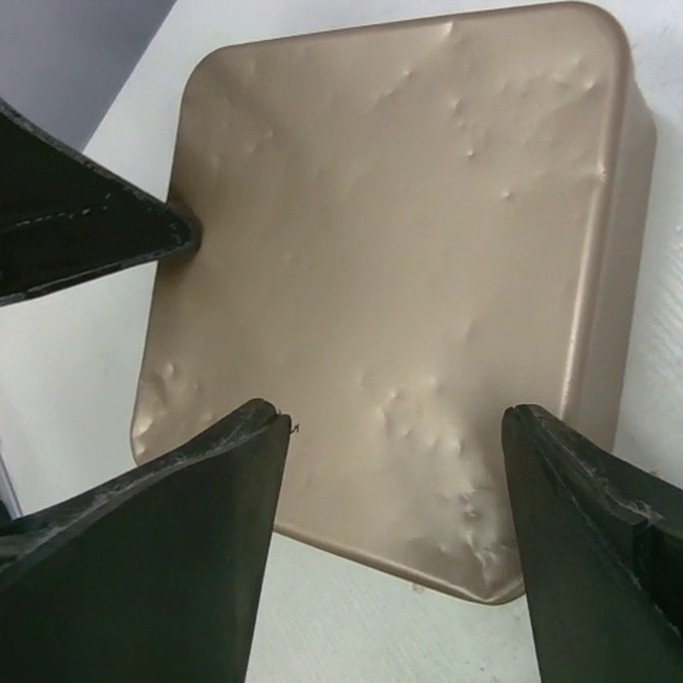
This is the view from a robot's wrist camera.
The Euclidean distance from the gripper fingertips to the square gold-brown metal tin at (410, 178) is 91 millimeters.
